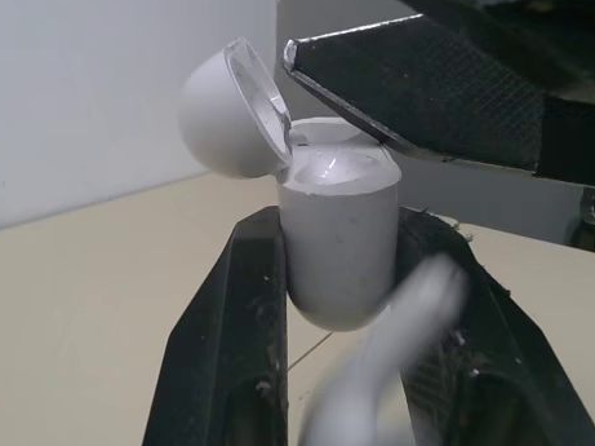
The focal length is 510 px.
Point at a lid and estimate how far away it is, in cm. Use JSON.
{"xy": [235, 122], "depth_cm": 7.8}
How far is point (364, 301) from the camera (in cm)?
8.2
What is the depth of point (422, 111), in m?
0.09
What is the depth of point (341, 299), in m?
0.08
